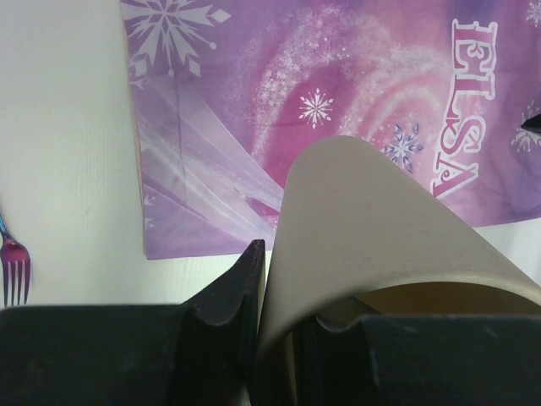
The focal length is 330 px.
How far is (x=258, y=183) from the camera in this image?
398mm

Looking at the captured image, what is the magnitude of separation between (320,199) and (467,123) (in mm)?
406

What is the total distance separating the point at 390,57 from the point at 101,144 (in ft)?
1.139

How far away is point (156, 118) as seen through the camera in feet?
1.170

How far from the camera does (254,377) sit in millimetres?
84

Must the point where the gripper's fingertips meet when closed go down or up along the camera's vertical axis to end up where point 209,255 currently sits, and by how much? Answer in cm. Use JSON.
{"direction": "down", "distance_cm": 4.4}

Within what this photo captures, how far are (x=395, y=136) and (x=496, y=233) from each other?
0.242 meters

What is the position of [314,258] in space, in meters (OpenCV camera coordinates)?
(0.011, 0.016, 0.094)

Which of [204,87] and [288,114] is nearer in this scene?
[204,87]

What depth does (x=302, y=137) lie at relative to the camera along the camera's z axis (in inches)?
15.56

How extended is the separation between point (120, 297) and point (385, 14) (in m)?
0.463

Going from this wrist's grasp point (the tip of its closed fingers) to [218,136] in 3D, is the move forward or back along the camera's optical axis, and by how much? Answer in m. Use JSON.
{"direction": "forward", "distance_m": 0.225}

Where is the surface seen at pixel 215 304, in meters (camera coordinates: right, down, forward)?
(-0.014, 0.023, 0.077)

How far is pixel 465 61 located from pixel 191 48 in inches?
13.39

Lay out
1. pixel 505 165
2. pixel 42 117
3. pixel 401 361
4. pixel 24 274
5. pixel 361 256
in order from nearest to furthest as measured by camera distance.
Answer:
pixel 401 361 → pixel 361 256 → pixel 42 117 → pixel 24 274 → pixel 505 165

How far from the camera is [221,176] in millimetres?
386

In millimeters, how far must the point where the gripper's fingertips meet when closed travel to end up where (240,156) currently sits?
251

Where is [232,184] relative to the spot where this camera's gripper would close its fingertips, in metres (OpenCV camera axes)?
(-0.051, -0.041, 0.242)

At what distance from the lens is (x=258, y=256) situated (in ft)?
0.388

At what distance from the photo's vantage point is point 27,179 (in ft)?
1.130

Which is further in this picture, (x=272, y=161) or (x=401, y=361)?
(x=272, y=161)

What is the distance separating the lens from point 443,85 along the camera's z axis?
419 mm

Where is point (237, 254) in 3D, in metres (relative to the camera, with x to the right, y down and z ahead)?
(-0.046, 0.063, 0.416)

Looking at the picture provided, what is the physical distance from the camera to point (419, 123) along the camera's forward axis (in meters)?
0.425

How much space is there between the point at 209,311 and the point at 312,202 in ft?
0.235

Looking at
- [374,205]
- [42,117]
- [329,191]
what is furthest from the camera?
[42,117]

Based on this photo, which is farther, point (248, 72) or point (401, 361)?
point (248, 72)
